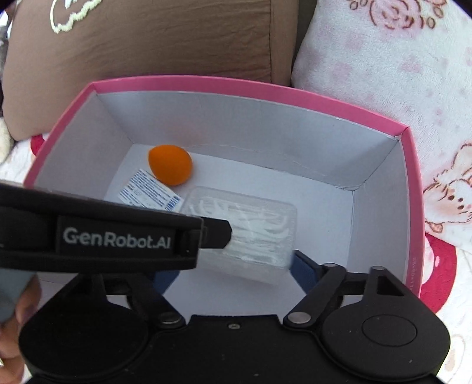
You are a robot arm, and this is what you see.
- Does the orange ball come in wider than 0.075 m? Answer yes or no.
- No.
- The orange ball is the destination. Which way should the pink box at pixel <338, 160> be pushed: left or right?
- Left.
